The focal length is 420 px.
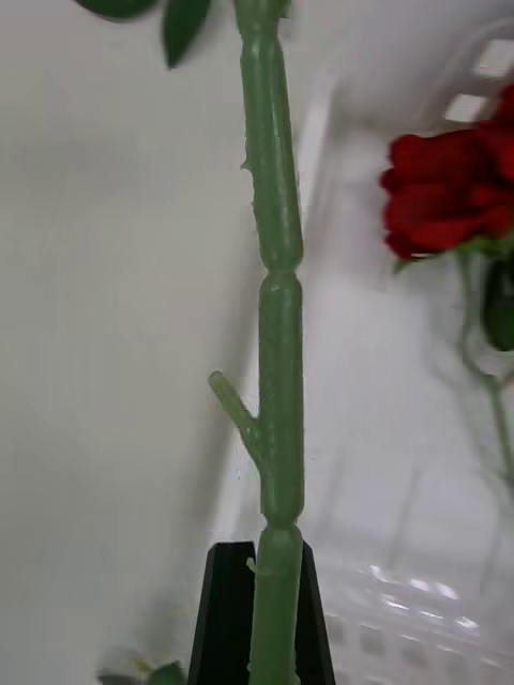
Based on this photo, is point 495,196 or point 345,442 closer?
point 495,196

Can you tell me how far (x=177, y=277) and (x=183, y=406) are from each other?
90 millimetres

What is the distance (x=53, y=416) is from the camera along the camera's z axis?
0.31m

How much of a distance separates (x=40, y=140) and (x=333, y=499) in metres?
0.33

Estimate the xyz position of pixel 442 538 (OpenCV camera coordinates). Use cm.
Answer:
(12.3, 12.6, 26.9)

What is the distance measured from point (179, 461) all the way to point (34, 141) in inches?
9.98

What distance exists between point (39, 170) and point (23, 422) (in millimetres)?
185

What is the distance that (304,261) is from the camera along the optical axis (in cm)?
27.3

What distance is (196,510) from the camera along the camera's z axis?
0.30m

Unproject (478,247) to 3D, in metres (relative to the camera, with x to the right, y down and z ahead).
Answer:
(0.123, -0.052, 0.227)

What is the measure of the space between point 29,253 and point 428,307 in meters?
0.28

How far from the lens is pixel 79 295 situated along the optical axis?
11.88 inches

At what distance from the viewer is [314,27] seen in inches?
10.82

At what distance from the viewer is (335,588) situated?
0.913ft

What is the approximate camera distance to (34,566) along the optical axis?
31.5 centimetres

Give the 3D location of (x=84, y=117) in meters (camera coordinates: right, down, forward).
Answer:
(-0.119, -0.162, 0.297)

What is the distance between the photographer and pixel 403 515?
0.891 feet

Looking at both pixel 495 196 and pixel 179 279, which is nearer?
pixel 495 196

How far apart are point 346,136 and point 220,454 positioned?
0.738 ft

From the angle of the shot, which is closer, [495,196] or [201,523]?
[495,196]

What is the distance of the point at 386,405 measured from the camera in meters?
0.27
